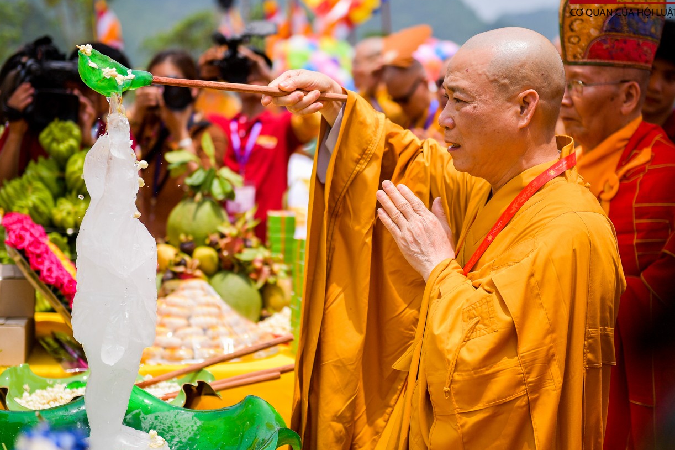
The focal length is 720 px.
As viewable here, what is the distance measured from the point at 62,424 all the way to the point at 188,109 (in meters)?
2.24

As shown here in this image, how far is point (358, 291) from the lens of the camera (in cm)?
198

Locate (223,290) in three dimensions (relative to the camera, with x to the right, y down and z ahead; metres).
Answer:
(-0.45, 0.26, 2.86)

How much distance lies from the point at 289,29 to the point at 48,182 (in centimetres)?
1490

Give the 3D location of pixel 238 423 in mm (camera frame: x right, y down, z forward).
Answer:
(-232, 465, 1698)

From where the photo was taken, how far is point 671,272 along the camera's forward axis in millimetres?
2160

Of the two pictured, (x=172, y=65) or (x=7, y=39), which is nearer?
(x=172, y=65)

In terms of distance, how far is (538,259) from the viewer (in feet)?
4.93

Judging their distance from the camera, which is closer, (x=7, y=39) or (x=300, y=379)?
(x=300, y=379)

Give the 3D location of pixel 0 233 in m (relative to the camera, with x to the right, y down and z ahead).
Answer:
(-1.25, 0.03, 2.69)

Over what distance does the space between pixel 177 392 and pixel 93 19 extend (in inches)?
985

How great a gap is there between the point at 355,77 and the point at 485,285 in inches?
161

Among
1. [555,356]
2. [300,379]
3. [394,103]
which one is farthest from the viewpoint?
[394,103]

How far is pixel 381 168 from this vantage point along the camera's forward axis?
81.6 inches

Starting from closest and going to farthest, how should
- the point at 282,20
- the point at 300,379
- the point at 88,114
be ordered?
the point at 300,379, the point at 88,114, the point at 282,20

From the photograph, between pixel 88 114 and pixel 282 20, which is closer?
pixel 88 114

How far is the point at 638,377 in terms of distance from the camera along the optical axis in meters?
2.20

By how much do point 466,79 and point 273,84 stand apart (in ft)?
1.64

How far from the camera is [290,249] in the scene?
127 inches

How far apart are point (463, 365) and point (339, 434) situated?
595mm

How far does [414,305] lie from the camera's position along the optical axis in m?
2.04

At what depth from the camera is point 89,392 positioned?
1.52m

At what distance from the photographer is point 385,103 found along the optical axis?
4.96 metres
